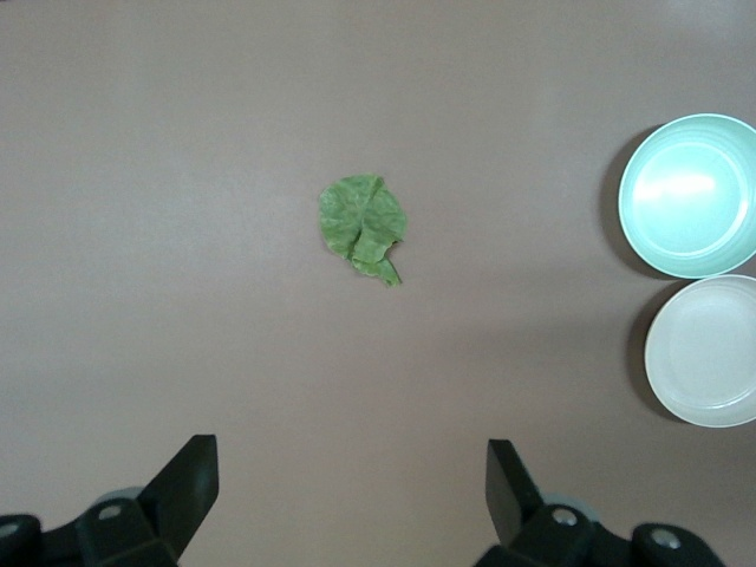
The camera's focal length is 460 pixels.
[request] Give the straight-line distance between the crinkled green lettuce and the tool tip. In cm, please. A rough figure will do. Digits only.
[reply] 44
